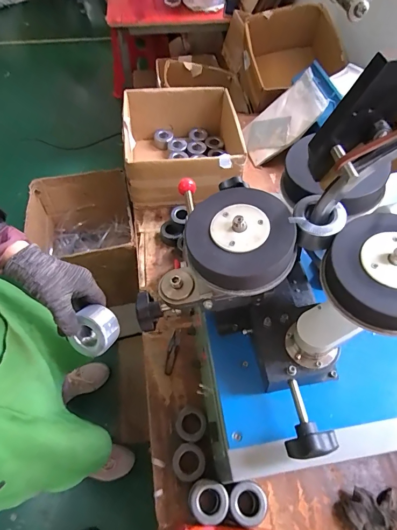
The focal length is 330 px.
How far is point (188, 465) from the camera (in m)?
0.599
